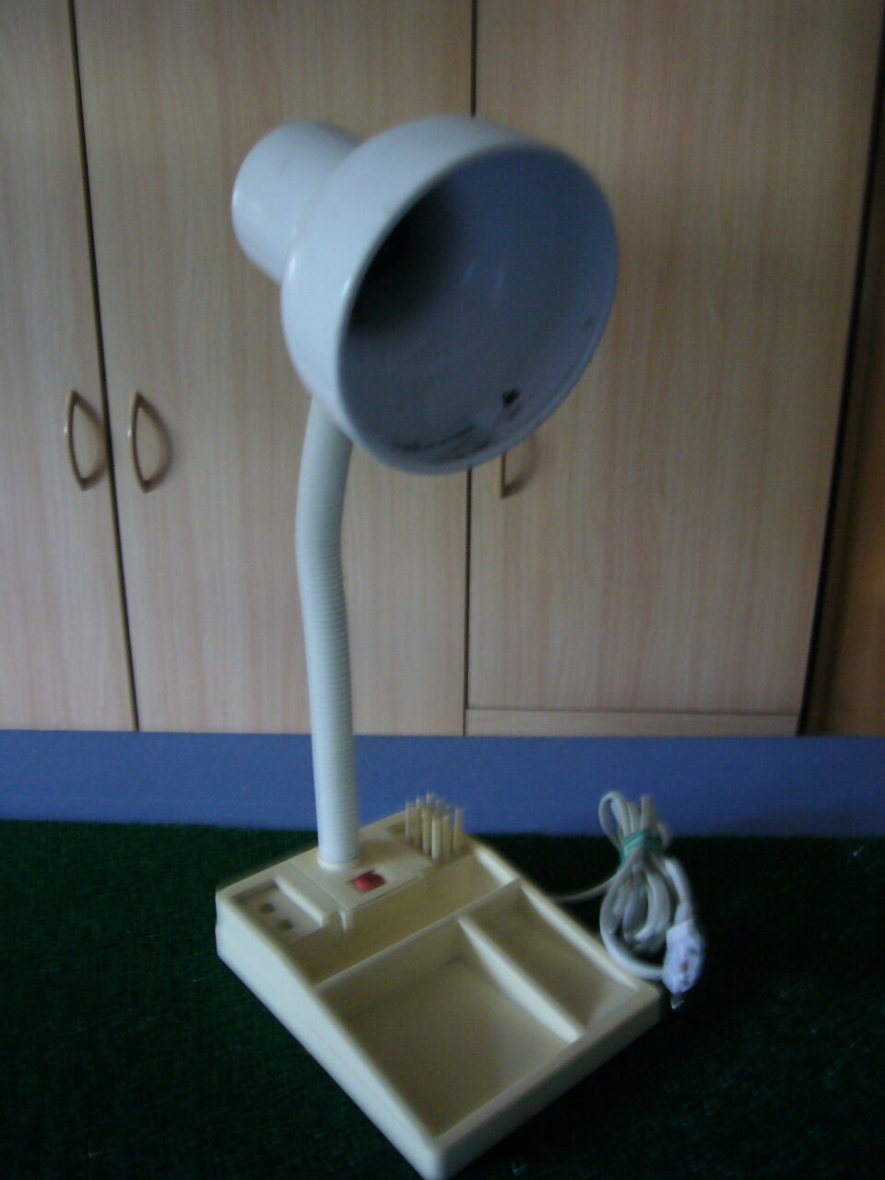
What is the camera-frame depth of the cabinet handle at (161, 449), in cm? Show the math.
Edge pixels: (140, 392), (149, 492)
Actual span across the view ≈ 10.8 cm
Span in the image = √((149 - 140)² + (492 - 392)²) = 100 px
Focal length ≈ 960 px
Depth = focal length · actual span / span in the image = 960 · 10.8 / 100 = 103.7 cm
